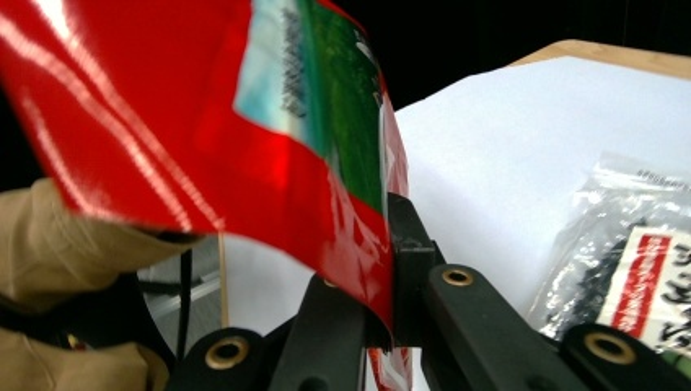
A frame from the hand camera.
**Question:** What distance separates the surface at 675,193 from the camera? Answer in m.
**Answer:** 0.254 m

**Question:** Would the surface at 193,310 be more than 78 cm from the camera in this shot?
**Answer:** yes

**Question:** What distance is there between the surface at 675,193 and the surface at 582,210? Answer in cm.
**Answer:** 5.9 cm

